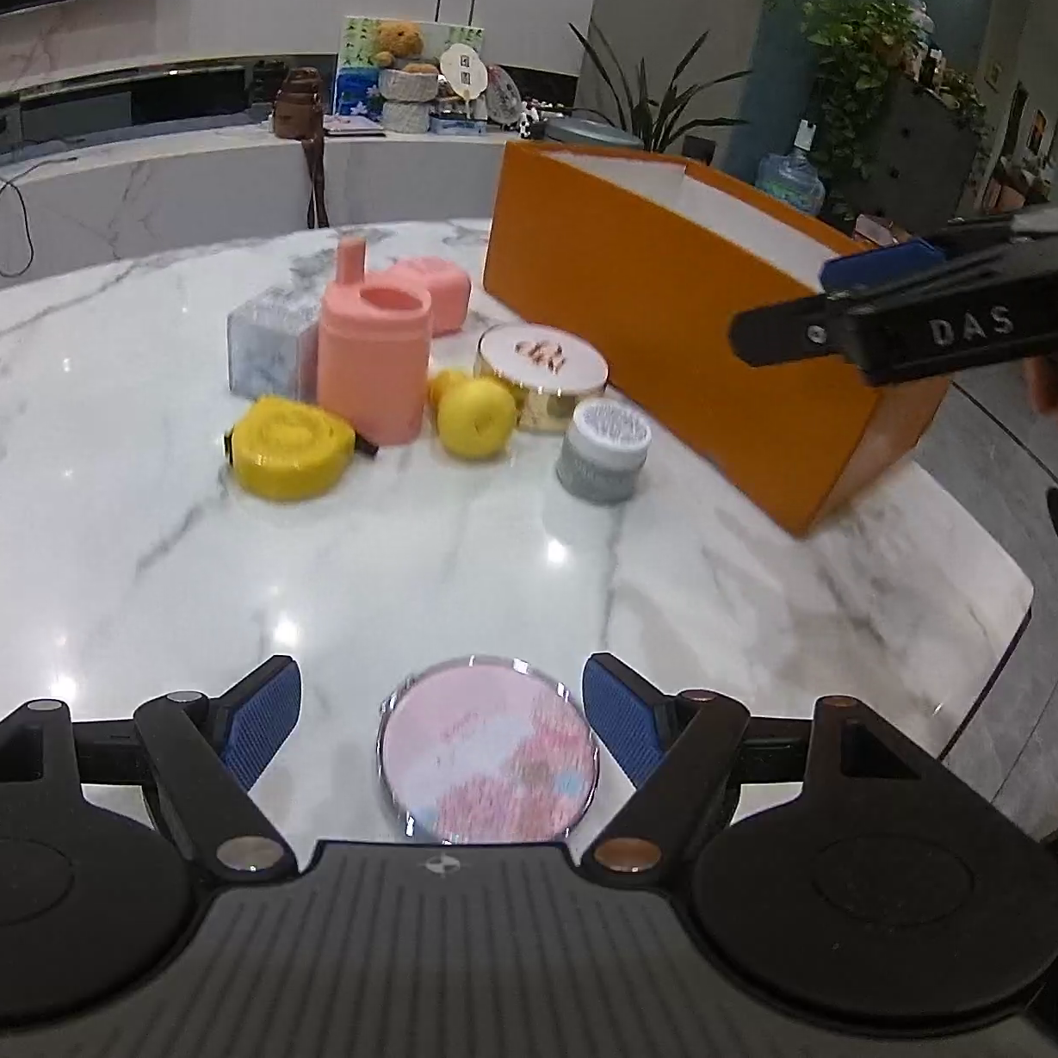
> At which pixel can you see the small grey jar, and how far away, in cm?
(604, 448), 27 cm
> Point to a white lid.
(542, 370)
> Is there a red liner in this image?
no
